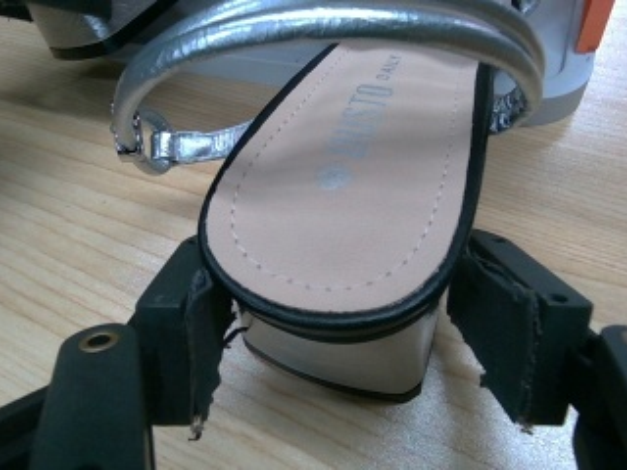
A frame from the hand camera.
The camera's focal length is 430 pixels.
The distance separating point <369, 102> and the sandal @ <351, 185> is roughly 0.023 m.
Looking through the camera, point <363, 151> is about 0.080 m away.
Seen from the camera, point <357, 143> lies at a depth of 0.081 m.
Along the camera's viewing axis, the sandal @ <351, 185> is 0.075 m out.
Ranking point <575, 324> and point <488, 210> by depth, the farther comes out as point <488, 210>.
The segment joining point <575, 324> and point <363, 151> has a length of 0.044 m.
